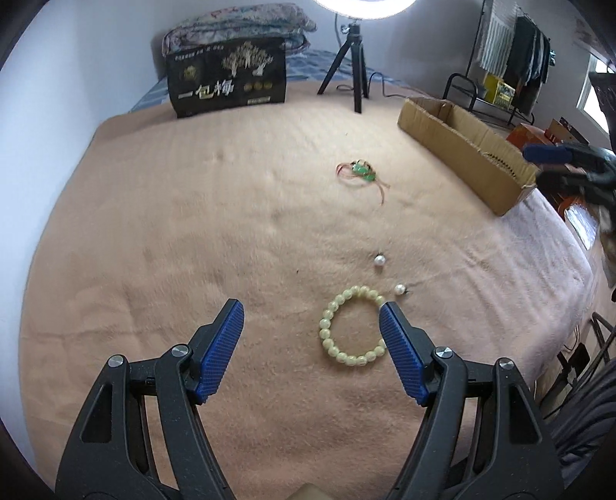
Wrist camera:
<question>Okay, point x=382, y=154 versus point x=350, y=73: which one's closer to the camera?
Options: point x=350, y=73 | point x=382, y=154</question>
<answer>point x=382, y=154</answer>
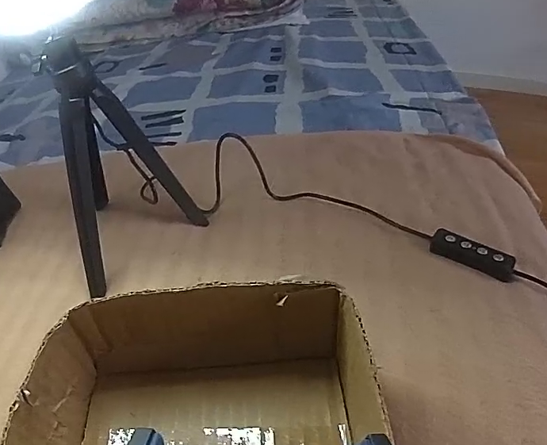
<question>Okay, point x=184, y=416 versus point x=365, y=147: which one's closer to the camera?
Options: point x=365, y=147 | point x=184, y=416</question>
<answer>point x=184, y=416</answer>
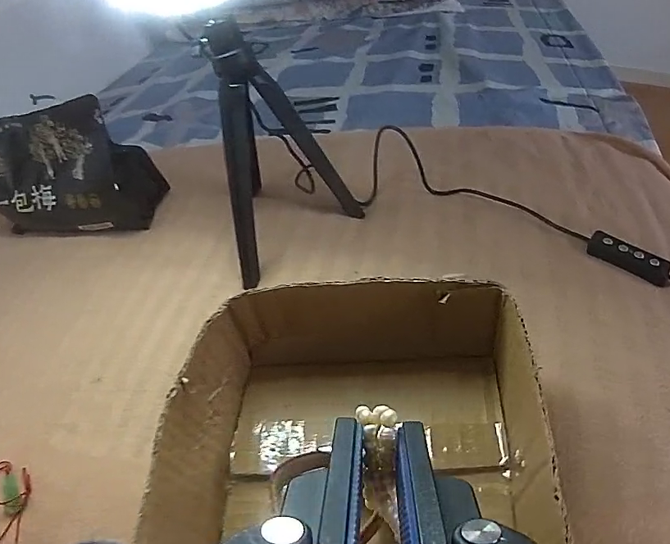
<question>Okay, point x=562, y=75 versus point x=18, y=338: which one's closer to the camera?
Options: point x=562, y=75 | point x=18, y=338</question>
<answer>point x=18, y=338</answer>
